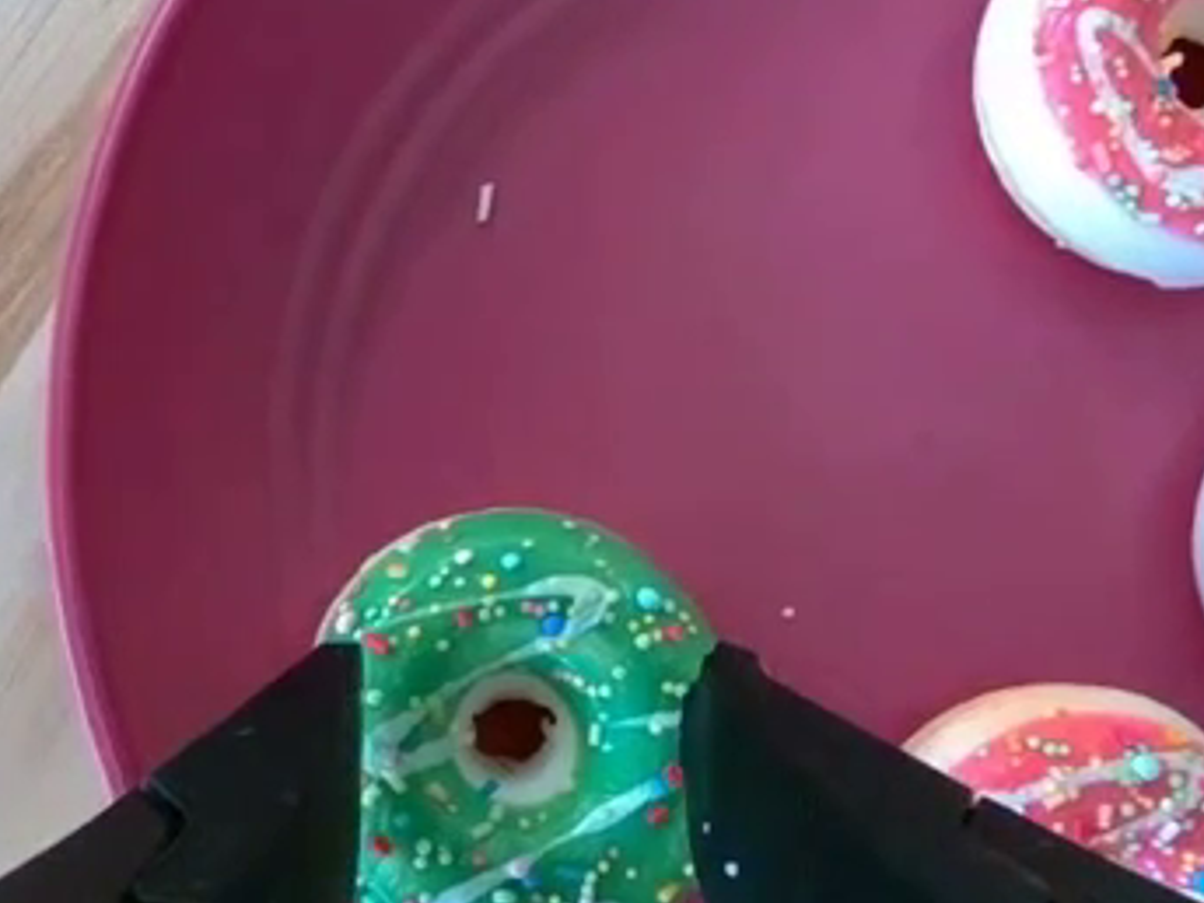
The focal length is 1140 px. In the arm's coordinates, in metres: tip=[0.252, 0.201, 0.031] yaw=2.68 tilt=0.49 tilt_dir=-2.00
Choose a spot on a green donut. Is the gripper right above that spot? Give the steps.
Green donut: pixel (537, 642)
Going straight down, the gripper lands at: (537, 706)
Offset right in the picture: about -0.001 m
Offset up in the picture: about 0.006 m
Picture right, in the arm's axes = (cos(yaw), sin(yaw)) = (cos(2.68), sin(2.68)) = (-0.895, 0.445)
Picture up, in the arm's axes = (-sin(yaw), cos(yaw)) = (-0.445, -0.895)
Move = offset right * picture right + offset up * picture up = -0.001 * (-0.895, 0.445) + 0.006 * (-0.445, -0.895) = (-0.002, -0.006) m
Target = tip + move = (0.252, 0.201) + (-0.002, -0.006) = (0.250, 0.195) m
Distance to move = sqrt((-0.002)^2 + (-0.006)^2) = 0.006 m
Lined up (within 0.02 m)? 0.006 < 0.02, so yes
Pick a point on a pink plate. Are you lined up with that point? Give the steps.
Pink plate: pixel (754, 348)
Going straight down, the gripper lands at: (537, 706)
Offset right in the picture: about 0.027 m
Offset up in the picture: about 0.042 m
Picture right, in the arm's axes = (cos(yaw), sin(yaw)) = (cos(2.68), sin(2.68)) = (-0.895, 0.445)
Picture up, in the arm's axes = (-sin(yaw), cos(yaw)) = (-0.445, -0.895)
Move = offset right * picture right + offset up * picture up = 0.027 * (-0.895, 0.445) + 0.042 * (-0.445, -0.895) = (-0.043, -0.026) m
Target = tip + move = (0.252, 0.201) + (-0.043, -0.026) = (0.209, 0.175) m
Distance to move = sqrt((-0.043)^2 + (-0.026)^2) = 0.050 m
Lined up (within 0.02 m)? 0.050 >= 0.02, so no
